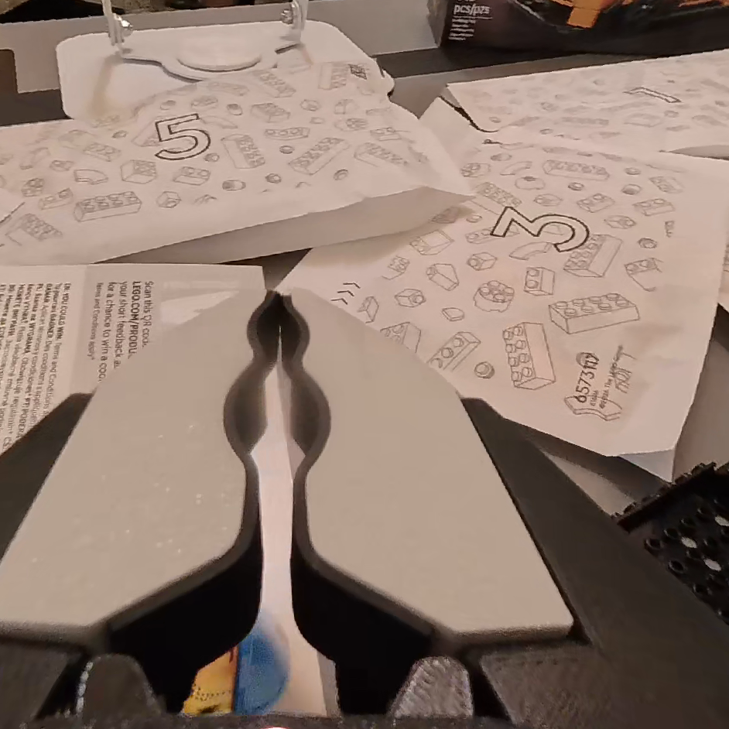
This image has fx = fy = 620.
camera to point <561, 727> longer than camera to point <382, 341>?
No
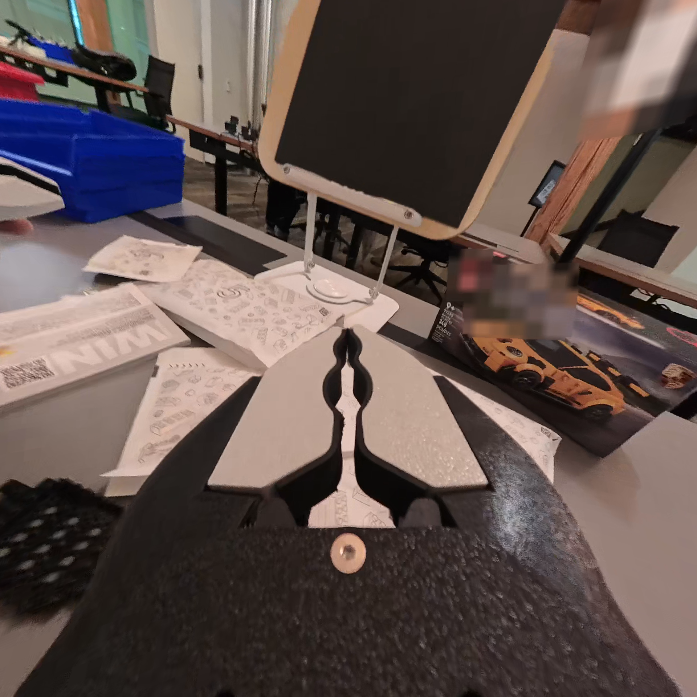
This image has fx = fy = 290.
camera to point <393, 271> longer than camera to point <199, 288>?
Yes
